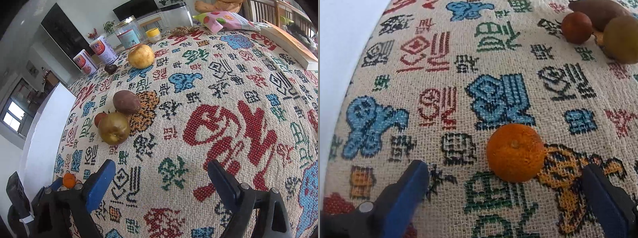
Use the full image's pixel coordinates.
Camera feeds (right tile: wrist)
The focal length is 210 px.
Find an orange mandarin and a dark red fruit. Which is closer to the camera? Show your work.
Orange mandarin: at (516, 153), depth: about 10.2 cm
Dark red fruit: at (577, 28), depth: about 18.0 cm
Compare the depths: 10.2 < 18.0
Closer: orange mandarin
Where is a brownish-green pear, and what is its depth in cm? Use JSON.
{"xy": [625, 39], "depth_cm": 15.7}
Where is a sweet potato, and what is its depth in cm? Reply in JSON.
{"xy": [600, 14], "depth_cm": 19.8}
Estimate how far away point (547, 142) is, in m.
0.129
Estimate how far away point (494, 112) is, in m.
0.143
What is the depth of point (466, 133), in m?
0.132
